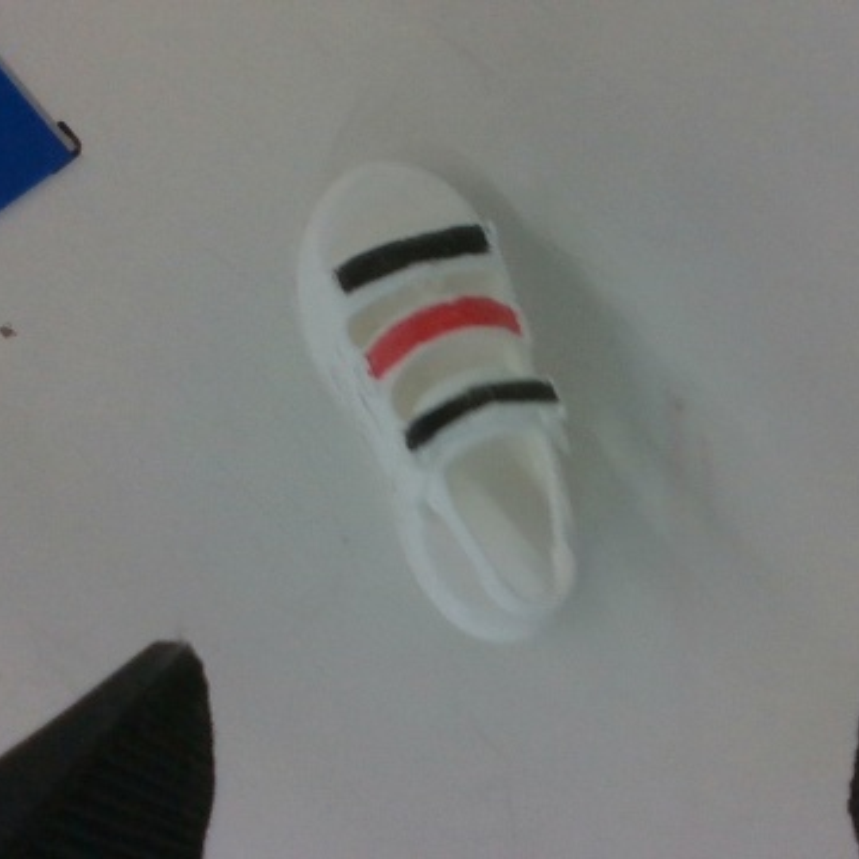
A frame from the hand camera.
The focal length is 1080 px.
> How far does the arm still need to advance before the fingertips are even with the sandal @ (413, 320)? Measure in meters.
0.155 meters
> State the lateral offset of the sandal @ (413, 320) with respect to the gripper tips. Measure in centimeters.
Left: 2.3 centimeters
